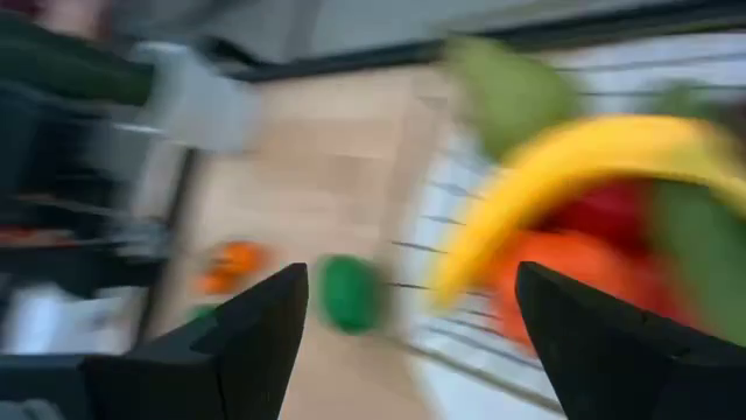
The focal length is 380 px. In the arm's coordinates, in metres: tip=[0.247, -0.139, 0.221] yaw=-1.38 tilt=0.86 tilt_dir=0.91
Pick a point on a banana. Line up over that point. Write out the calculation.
Banana: at (589, 151)
Spot straight below the gripper: (572, 293)
Error right in the picture ~ 0.037 m
Error up in the picture ~ 0.069 m
Picture right, in the arm's axes = (cos(yaw), sin(yaw)) = (cos(-1.38), sin(-1.38)) = (0.190, -0.982)
Picture up, in the arm's axes = (-sin(yaw), cos(yaw)) = (0.982, 0.190)
Move = error right * picture right + error up * picture up = 0.037 * (0.190, -0.982) + 0.069 * (0.982, 0.190) = (0.075, -0.023) m
Target = tip + move = (0.247, -0.139) + (0.075, -0.023) = (0.322, -0.162) m
Length of the move = sqrt(0.075**2 + (-0.023)**2) = 0.078 m
Lined up before moving (within 0.02 m)? 0.078 >= 0.02, so no
